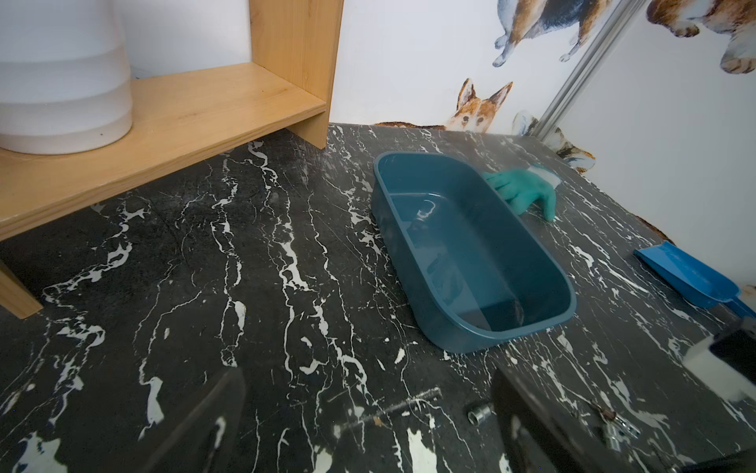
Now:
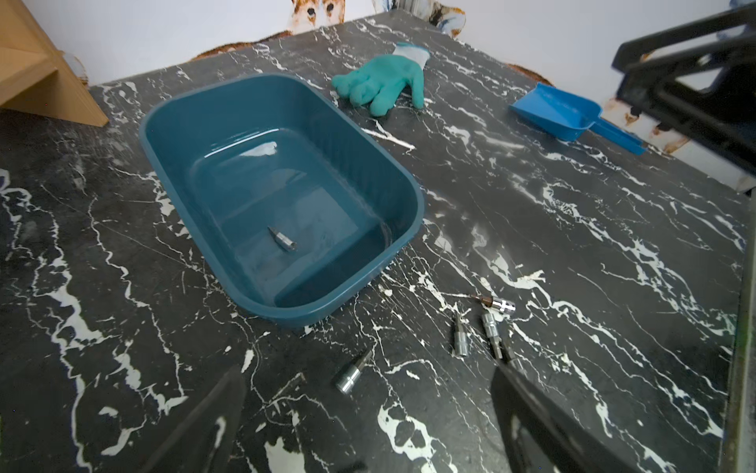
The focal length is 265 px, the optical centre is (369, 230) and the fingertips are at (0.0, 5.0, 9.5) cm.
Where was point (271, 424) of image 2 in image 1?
[414, 416]
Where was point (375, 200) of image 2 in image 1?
[512, 279]
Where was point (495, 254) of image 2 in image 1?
[616, 377]
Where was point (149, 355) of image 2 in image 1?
[335, 316]
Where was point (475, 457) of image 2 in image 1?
out of view
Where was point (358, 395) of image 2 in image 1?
[484, 433]
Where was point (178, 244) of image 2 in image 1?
[359, 247]
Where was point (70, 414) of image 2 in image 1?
[284, 330]
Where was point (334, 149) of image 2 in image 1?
[485, 226]
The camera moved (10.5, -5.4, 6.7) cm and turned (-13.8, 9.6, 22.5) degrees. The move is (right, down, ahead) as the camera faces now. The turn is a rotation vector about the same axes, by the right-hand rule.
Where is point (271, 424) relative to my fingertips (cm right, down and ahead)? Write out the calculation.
Same point in image 1: (414, 416)
Lens distortion: small
Without the rotation = (414, 416) rotated by (13.8, -9.6, -22.5) degrees = (414, 313)
Disparity in x = 414 - 271 = 143 px
Pixels from centre = 414 - 369 = 45 px
Depth = (focal length * move right - pixels from centre * move ahead) / disparity = (265 * 10.5 - 45 * 6.7) / 143 = (2782.5 - 301.5) / 143 = 2481 / 143 = 17.3 cm
Right of the camera ~ -6.4 cm
Down from the camera ~ 11.9 cm
Offset = (right, down, depth) - fingertips = (-6.4, 11.9, 17.3) - (0.0, 5.0, 9.5) = (-6.4, 6.9, 7.8) cm
If I closed now, would that point be between the fingertips? no
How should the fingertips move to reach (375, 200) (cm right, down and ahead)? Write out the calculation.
Same point in image 1: (512, 279)
Lens distortion: small
Without the rotation = (512, 279) rotated by (13.8, -9.6, -22.5) degrees = (456, 169)
Disparity in x = 456 - 375 = 81 px
Pixels from centre = 456 - 369 = 87 px
Depth = (focal length * move right - pixels from centre * move ahead) / disparity = (265 * 10.5 - 87 * 6.7) / 81 = (2782.5 - 582.9) / 81 = 2199.6 / 81 = 27.2 cm
Right of the camera ~ 0.6 cm
Down from the camera ~ -2.9 cm
Offset = (right, down, depth) - fingertips = (0.6, -2.9, 27.2) - (0.0, 5.0, 9.5) = (0.6, -7.9, 17.7) cm
If I closed now, would that point be between the fingertips? no
